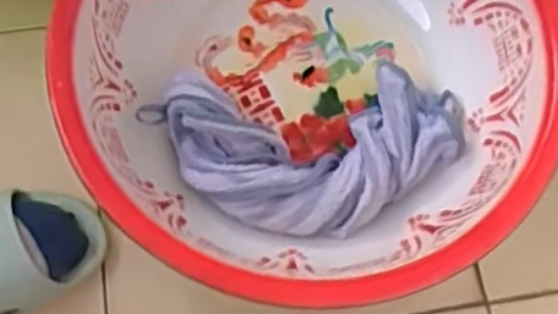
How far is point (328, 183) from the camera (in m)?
0.60
